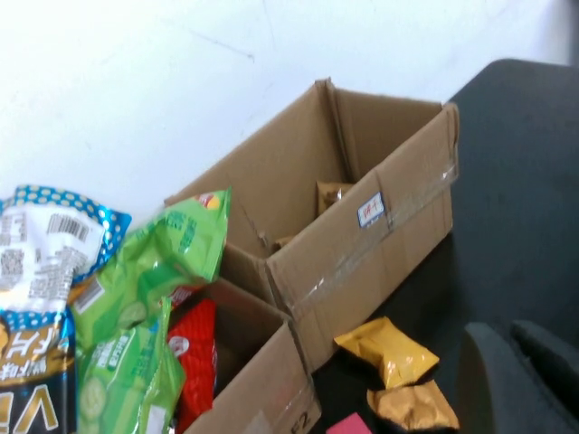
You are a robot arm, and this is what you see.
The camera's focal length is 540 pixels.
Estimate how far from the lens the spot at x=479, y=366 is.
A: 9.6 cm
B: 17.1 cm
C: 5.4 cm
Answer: A
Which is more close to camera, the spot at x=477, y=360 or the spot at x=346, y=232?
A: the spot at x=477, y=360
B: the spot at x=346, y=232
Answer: A
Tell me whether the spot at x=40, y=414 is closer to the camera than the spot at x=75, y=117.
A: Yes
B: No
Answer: A
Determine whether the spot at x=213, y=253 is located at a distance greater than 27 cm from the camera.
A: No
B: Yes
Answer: B
